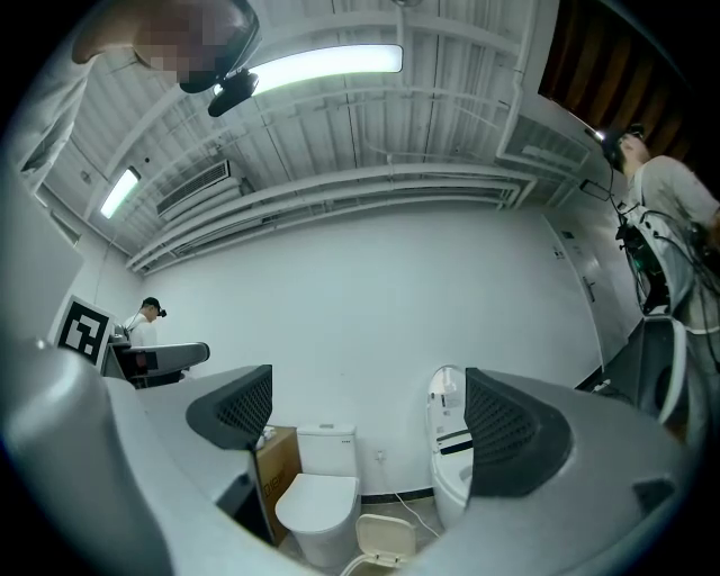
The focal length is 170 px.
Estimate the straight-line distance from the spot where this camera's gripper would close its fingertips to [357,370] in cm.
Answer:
114.8

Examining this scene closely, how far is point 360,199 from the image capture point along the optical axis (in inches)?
63.82

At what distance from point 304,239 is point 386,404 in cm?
165.7

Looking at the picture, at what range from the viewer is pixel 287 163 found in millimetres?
1400

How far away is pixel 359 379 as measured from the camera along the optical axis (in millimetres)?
1095

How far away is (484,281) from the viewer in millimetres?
1285

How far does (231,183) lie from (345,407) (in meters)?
2.136

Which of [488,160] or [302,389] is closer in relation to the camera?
[302,389]

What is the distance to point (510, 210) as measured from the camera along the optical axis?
63.64 inches

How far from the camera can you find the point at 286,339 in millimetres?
1272

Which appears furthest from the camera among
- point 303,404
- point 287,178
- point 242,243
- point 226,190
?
point 242,243

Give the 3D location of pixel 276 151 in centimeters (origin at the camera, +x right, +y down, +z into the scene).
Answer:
(-79.0, -128.5, 125.5)

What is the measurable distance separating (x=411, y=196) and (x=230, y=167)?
1772 millimetres

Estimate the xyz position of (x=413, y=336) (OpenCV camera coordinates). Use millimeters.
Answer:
(388, 361, 1177)

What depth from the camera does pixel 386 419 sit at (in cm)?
96.2

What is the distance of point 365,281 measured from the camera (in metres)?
1.411

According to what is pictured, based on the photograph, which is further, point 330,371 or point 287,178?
point 287,178

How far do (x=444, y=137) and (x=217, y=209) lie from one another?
7.732 ft

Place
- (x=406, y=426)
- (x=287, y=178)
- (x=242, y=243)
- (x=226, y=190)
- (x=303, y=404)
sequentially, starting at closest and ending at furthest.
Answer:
(x=406, y=426), (x=303, y=404), (x=226, y=190), (x=287, y=178), (x=242, y=243)

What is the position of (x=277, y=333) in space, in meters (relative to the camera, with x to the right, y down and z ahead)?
(-0.682, 0.383, 1.300)

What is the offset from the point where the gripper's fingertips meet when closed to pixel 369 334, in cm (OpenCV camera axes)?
(7.8, 29.6, 111.6)

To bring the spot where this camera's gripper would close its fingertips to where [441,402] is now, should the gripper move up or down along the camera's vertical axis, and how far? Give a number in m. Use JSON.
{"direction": "down", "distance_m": 0.682}

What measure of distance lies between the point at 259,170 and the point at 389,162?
1301mm

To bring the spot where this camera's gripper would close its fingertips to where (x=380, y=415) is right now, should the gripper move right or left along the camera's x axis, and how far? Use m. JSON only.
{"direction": "right", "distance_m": 0.147}

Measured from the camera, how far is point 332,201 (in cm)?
161.1

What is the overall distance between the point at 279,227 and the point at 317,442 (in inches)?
75.00

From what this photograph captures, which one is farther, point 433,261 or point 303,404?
point 433,261
